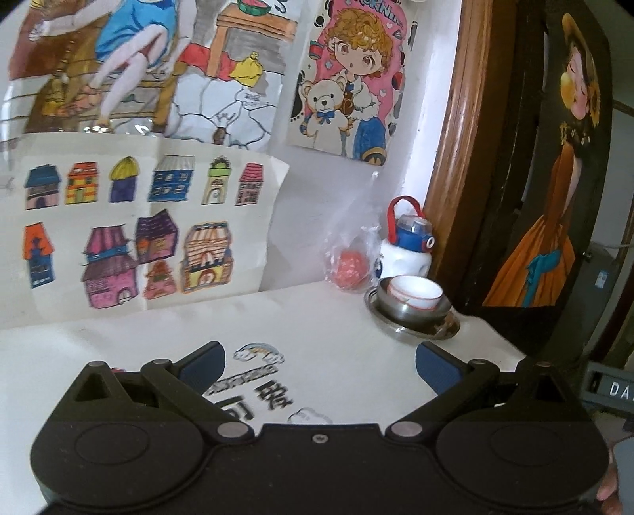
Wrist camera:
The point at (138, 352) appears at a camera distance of 28.5 centimetres.
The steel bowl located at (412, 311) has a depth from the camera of 42.1 centimetres.
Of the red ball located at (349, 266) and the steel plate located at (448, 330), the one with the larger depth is the red ball.
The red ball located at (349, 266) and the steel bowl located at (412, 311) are 15.7 centimetres apart.
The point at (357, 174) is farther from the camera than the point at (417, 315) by 11.7 centimetres.
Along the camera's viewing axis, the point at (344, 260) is 54.0 centimetres out.
